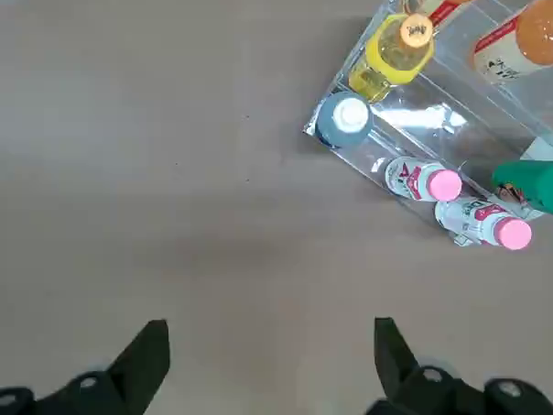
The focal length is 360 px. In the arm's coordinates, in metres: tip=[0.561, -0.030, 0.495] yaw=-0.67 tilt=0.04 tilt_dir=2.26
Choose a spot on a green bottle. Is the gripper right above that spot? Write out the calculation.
Green bottle: pixel (552, 186)
Going straight down, the gripper lands at: (301, 197)
Gap right in the picture ≈ 0.296 m
Gap up in the picture ≈ 0.037 m
Picture right, in the arm's axes = (cos(yaw), sin(yaw)) = (cos(-0.67), sin(-0.67)) = (0.784, -0.621)
Picture up, in the arm's axes = (-sin(yaw), cos(yaw)) = (0.621, 0.784)
Move = gap right × picture right + gap up × picture up = 0.296 × (0.784, -0.621) + 0.037 × (0.621, 0.784) = (0.255, -0.155) m
Goal = tip + move = (0.561, -0.030) + (0.255, -0.155) = (0.816, -0.185) m
Length of the move = √(0.255² + (-0.155)²) = 0.298 m
Lined up (within 0.02 m)? 0.298 ≥ 0.02, so no
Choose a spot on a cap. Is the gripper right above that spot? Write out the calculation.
Cap: pixel (514, 232)
Going straight down, the gripper lands at: (301, 197)
Gap right in the picture ≈ 0.269 m
Gap up in the picture ≈ -0.023 m
Picture right, in the arm's axes = (cos(yaw), sin(yaw)) = (cos(-0.67), sin(-0.67)) = (0.784, -0.621)
Picture up, in the arm's axes = (-sin(yaw), cos(yaw)) = (0.621, 0.784)
Move = gap right × picture right + gap up × picture up = 0.269 × (0.784, -0.621) + (-0.023) × (0.621, 0.784) = (0.197, -0.185) m
Goal = tip + move = (0.561, -0.030) + (0.197, -0.185) = (0.758, -0.215) m
Length of the move = √(0.197² + (-0.185)²) = 0.270 m
Lined up (within 0.02 m)? 0.270 ≥ 0.02, so no
